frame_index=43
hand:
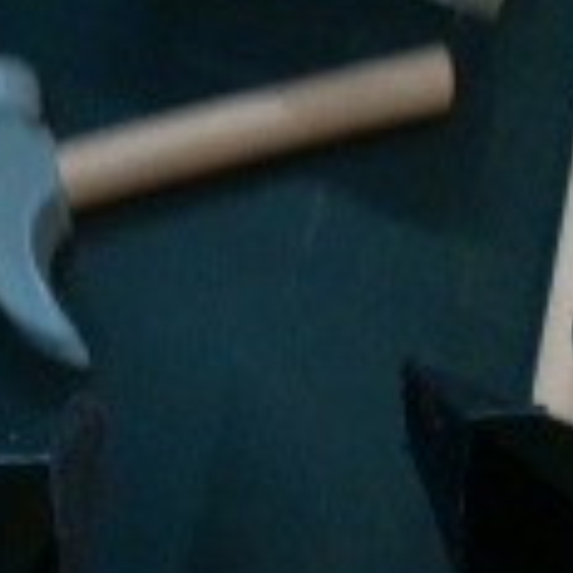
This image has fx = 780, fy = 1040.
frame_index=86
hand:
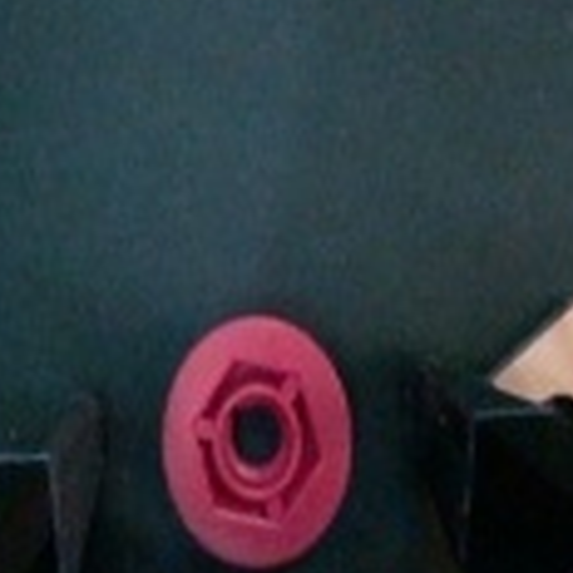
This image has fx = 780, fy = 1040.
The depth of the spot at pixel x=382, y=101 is 13cm.
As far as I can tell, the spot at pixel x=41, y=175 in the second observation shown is 13cm from the camera.
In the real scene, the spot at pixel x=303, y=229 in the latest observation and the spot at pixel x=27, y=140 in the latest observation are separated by 5cm, point to point.
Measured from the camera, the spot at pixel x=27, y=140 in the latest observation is 13cm away.
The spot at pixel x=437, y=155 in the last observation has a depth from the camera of 13cm.
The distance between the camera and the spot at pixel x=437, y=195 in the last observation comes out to 13cm.
